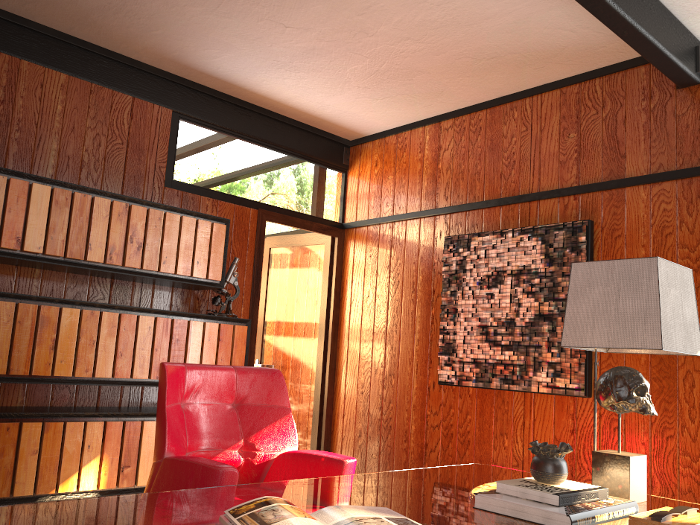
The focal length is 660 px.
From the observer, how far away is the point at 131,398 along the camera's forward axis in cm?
353

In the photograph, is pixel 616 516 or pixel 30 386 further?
pixel 30 386

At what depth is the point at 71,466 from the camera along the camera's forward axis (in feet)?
9.79

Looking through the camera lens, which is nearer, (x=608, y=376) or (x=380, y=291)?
(x=608, y=376)

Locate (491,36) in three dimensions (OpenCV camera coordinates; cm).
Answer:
(67, -108, 316)

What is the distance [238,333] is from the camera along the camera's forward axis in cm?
365

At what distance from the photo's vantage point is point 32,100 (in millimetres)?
3280

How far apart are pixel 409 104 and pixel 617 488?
266 cm

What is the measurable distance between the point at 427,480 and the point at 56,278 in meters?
2.17

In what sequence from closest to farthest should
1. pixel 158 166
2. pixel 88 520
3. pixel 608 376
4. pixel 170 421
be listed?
pixel 88 520, pixel 608 376, pixel 170 421, pixel 158 166

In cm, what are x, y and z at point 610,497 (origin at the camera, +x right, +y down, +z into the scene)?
(73, 66, 186)

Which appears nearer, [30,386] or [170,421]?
[170,421]

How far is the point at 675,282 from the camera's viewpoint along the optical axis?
2022 mm

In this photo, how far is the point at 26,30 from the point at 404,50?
189cm

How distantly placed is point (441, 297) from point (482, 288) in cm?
34

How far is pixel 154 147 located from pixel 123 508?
2.59 metres

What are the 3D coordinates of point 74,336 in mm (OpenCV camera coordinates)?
(-1269, 340, 3035)

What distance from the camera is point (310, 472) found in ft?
8.06

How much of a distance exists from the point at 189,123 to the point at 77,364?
1596 millimetres

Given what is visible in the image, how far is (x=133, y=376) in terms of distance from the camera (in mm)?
3215

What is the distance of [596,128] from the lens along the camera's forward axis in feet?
11.1

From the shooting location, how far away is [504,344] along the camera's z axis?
3.52m

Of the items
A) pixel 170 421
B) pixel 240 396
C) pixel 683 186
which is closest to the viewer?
pixel 170 421
